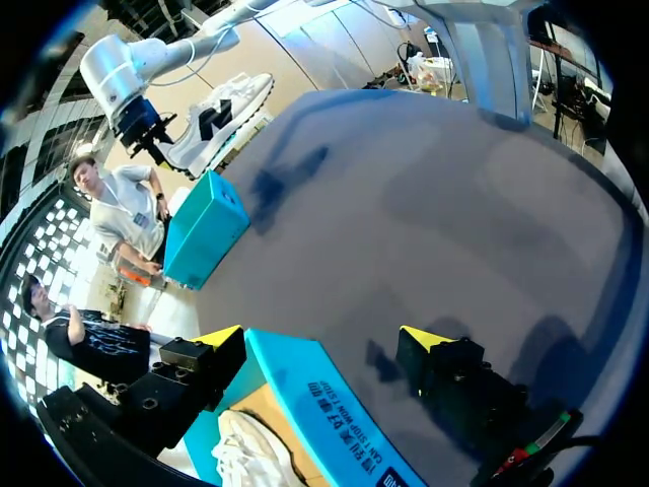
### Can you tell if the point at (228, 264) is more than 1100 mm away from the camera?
nope

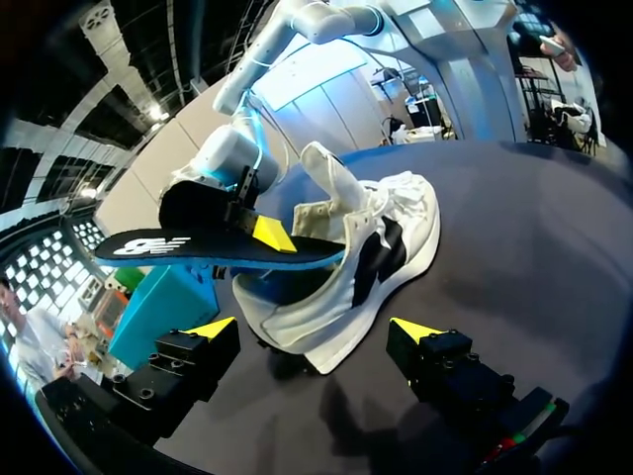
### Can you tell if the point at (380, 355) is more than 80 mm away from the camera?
yep

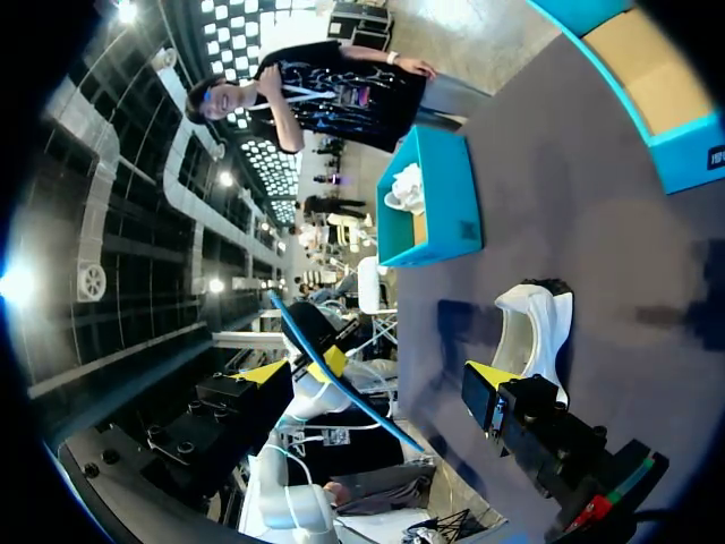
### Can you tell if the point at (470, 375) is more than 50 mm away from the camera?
yep

